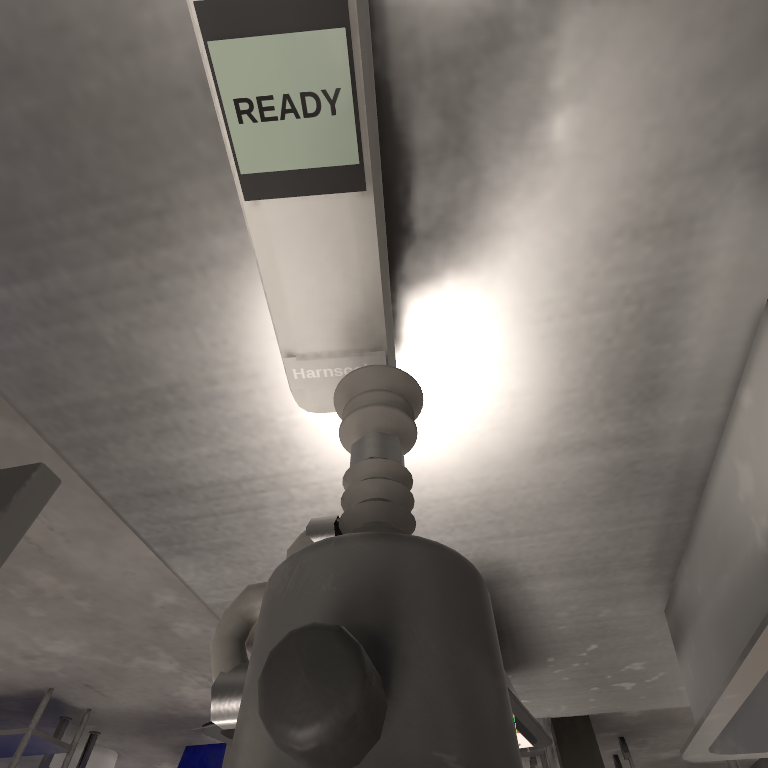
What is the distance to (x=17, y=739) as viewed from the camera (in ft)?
8.43

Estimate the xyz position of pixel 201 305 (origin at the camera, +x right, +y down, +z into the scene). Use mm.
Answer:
(-59, -25, 146)

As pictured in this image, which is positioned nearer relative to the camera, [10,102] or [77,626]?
[10,102]

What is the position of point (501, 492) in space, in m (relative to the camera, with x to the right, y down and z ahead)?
(0.054, 0.049, 0.205)

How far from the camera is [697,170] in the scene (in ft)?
0.40

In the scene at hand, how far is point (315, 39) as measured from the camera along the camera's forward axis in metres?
0.09

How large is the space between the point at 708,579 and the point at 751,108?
194 millimetres

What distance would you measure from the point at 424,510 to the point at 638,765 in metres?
5.28

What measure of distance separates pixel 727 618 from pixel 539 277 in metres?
0.17

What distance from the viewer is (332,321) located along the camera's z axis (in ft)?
0.41

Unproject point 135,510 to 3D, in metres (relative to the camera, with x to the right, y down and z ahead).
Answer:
(-0.117, 0.060, 0.211)

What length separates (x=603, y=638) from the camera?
29.8cm

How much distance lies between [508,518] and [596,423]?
0.07 meters

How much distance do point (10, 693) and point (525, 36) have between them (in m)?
4.00

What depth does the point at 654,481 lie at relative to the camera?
0.658 ft

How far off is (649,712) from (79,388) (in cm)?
405.3

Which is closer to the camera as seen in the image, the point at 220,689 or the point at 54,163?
the point at 220,689

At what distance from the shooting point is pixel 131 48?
0.10 m

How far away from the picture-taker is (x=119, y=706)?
2875 millimetres

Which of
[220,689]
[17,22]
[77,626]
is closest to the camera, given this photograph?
[220,689]

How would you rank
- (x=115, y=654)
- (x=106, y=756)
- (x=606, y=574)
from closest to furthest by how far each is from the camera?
(x=606, y=574) < (x=115, y=654) < (x=106, y=756)

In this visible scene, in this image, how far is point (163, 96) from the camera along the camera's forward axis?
0.362ft
